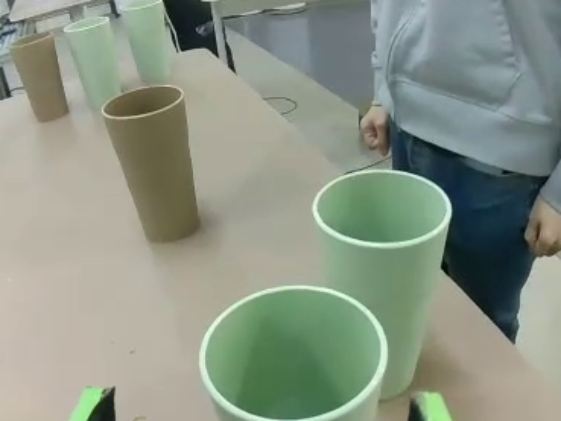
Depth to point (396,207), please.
38.0cm
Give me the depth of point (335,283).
35.1cm
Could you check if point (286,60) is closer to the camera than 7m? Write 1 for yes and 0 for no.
1
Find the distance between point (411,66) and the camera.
72.3cm
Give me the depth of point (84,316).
50.7cm
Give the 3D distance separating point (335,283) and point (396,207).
7.3cm
